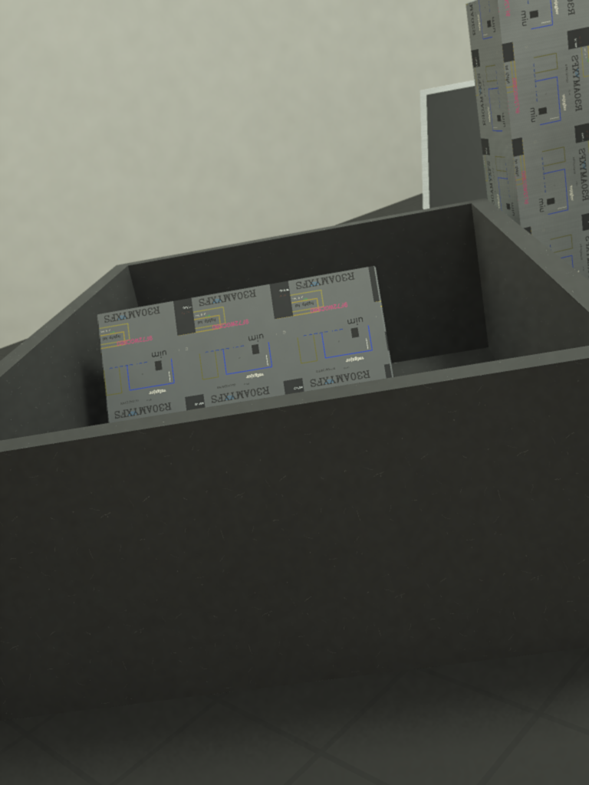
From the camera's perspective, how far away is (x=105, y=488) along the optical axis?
0.329 m

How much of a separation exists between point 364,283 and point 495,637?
0.804 feet

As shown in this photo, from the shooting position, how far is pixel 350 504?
32.6 cm

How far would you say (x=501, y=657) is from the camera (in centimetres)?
34.6

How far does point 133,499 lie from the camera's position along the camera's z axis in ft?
1.083

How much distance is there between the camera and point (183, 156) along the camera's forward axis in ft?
10.547

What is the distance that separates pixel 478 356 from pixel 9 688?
446 millimetres

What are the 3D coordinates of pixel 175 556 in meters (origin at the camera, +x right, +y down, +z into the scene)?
(-0.046, 0.064, 0.338)

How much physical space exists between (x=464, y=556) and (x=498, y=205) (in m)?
0.435

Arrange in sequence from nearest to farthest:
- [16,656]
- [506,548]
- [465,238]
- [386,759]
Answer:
[386,759] → [506,548] → [16,656] → [465,238]

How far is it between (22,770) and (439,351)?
1.534 feet

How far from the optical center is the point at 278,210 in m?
3.584

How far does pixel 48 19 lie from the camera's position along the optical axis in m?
2.783

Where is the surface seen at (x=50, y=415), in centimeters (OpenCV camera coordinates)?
(-13.7, 1.3, 48.8)

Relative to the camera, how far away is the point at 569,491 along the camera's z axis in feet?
1.050

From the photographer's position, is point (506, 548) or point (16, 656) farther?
point (16, 656)

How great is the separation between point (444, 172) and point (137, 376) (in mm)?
805

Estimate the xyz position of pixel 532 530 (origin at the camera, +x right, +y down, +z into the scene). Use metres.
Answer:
(0.090, 0.052, 0.326)

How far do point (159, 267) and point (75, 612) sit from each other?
0.394 meters

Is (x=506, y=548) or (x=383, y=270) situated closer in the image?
(x=506, y=548)

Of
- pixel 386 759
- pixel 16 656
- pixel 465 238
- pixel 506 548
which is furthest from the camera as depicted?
pixel 465 238

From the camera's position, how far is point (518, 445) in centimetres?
31.5

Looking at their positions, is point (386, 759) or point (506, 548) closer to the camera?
point (386, 759)
